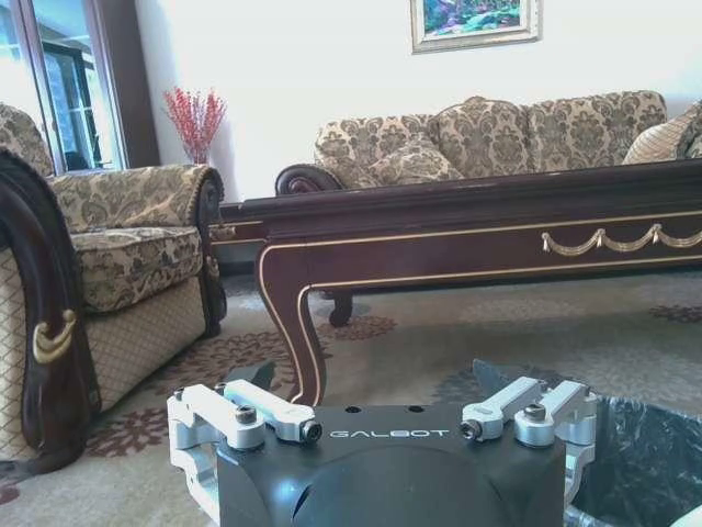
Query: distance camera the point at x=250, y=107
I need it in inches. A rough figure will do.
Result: 114
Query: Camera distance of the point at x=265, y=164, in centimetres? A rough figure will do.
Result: 296
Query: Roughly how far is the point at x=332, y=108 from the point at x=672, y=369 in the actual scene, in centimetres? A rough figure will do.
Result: 241
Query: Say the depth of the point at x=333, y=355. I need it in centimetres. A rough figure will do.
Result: 138
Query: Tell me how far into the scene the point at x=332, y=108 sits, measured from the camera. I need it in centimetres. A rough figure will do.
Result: 286
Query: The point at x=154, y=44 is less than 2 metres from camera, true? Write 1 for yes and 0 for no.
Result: 0
